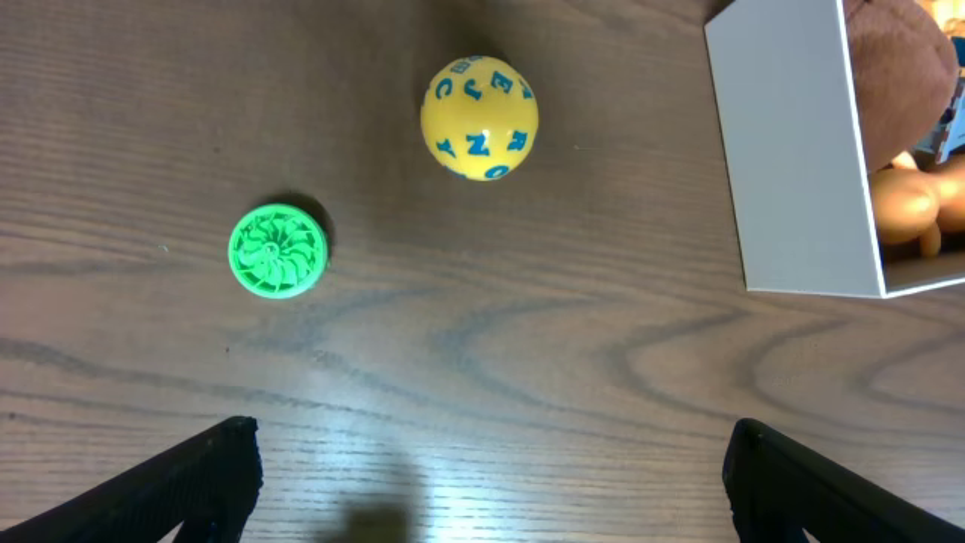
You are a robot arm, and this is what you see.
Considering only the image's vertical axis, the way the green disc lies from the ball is down.
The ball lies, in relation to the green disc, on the right side of it in the image.
